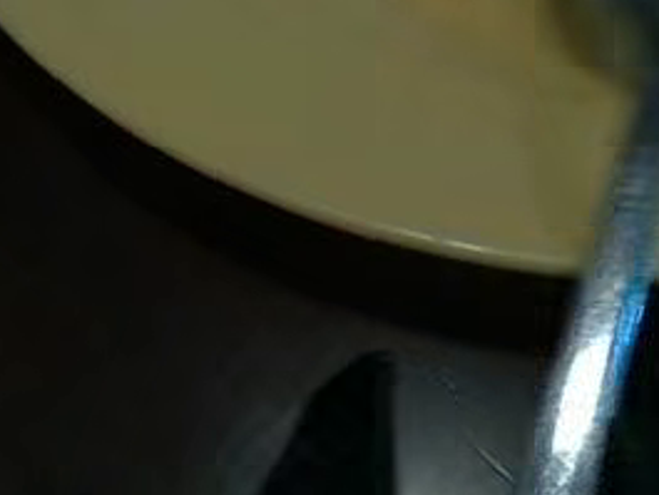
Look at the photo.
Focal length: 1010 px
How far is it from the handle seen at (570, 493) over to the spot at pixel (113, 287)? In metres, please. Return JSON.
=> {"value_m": 0.068}
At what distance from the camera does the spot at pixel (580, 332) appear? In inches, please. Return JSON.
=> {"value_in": 3.7}
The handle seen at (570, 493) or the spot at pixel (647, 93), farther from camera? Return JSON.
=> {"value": "spot at pixel (647, 93)"}
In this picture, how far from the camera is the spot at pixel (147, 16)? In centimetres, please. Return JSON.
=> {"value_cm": 12.5}
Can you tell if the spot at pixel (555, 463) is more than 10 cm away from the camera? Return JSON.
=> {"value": false}
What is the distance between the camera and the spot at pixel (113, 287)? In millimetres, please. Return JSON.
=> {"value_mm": 129}
